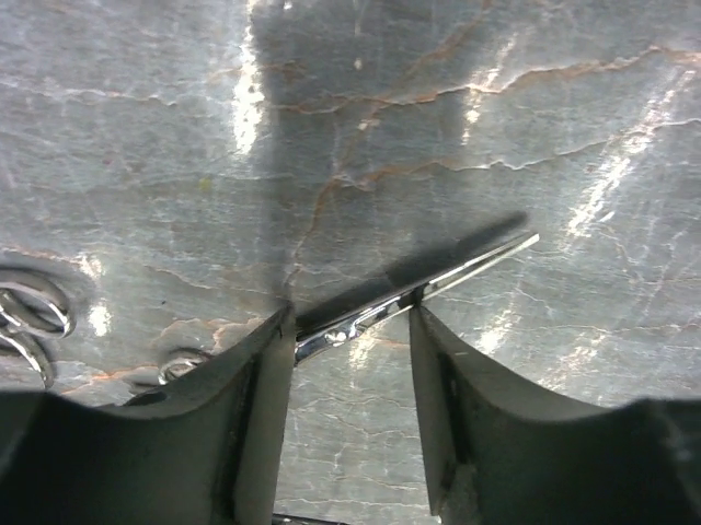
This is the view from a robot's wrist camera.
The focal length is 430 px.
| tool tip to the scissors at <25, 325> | 12 cm |
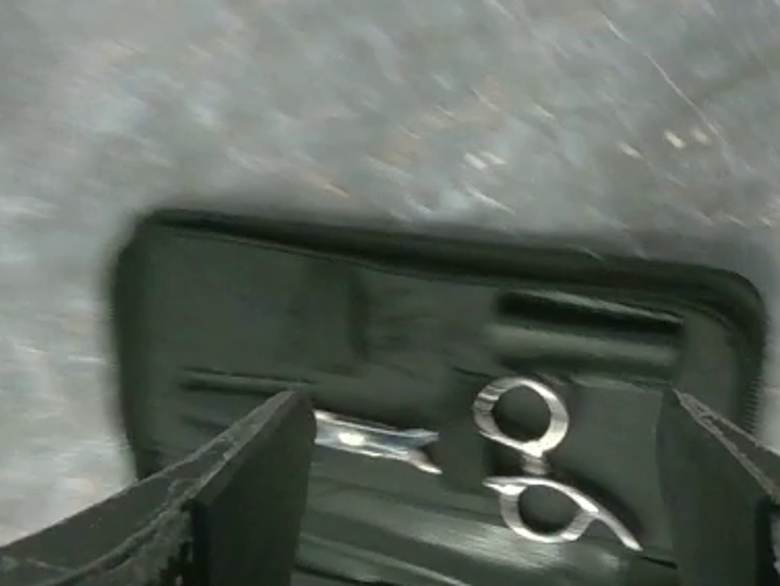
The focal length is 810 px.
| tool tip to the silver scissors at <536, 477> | 11 cm |
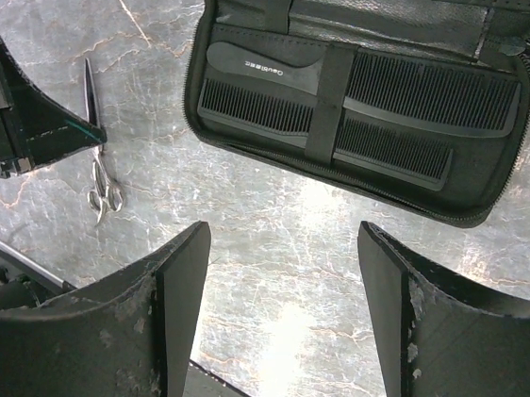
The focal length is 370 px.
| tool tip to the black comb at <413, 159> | 11 cm |
